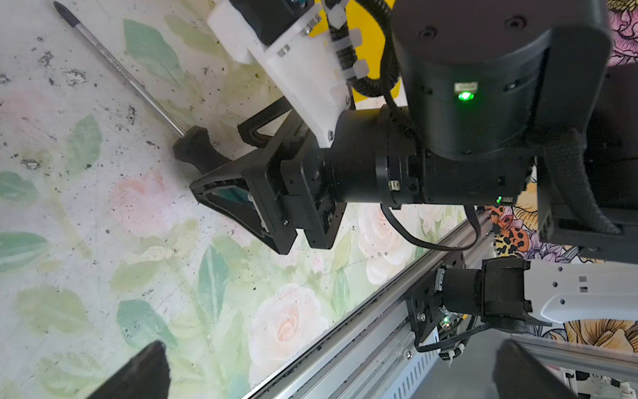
I'm trying to tell which is farther from the camera, the point at (51, 300) or the point at (496, 217).
the point at (496, 217)
For my depth test, please say which of the point at (59, 387) and the point at (177, 378) is the farther object.
the point at (177, 378)
Let me check the distance from the point at (59, 387) to the point at (51, 300). (Unit: mm)
about 46 mm
which of the point at (58, 383) and the point at (609, 287) does the camera see from farther away
the point at (609, 287)
